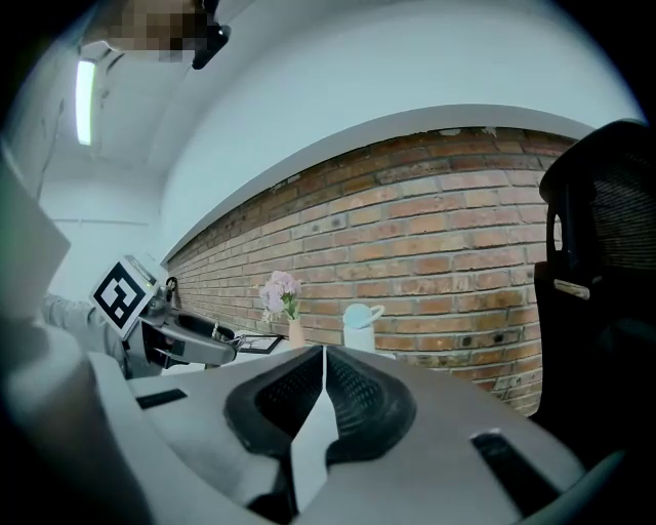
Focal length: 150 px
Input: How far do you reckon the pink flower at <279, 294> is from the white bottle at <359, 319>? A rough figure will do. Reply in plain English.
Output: In the real scene, the pink flower at <279, 294> and the white bottle at <359, 319> are separated by 23 cm, point to point.
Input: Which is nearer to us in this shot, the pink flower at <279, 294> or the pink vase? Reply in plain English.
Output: Of the pink flower at <279, 294> and the pink vase, the camera is closer to the pink flower.
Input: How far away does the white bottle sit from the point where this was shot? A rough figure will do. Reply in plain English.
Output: Looking through the camera, the white bottle is about 38 cm away.
